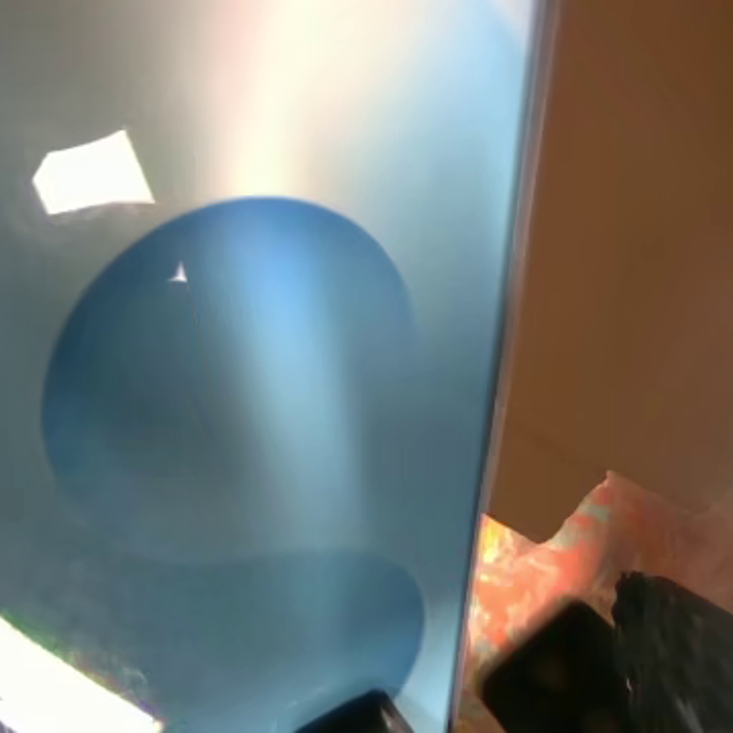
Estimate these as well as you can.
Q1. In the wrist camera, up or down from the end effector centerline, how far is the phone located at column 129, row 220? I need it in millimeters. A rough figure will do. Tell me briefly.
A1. Target offset 57 mm up.

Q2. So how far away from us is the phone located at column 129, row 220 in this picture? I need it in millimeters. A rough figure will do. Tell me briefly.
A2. Approximately 64 mm.

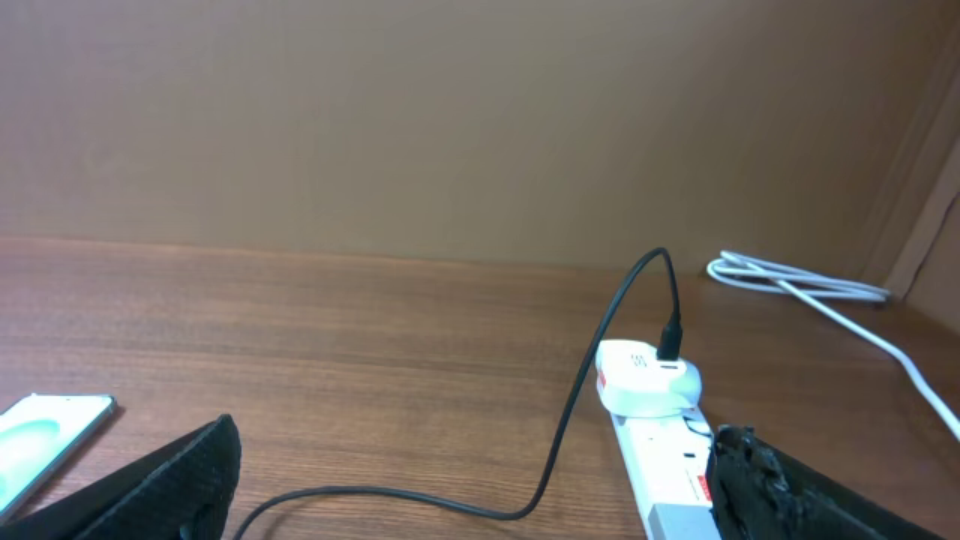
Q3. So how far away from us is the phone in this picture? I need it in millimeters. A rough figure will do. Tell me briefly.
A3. Approximately 333 mm.

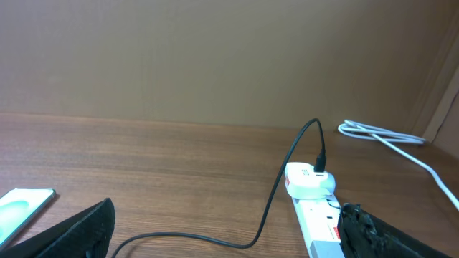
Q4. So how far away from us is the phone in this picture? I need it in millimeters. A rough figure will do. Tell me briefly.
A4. Approximately 333 mm.

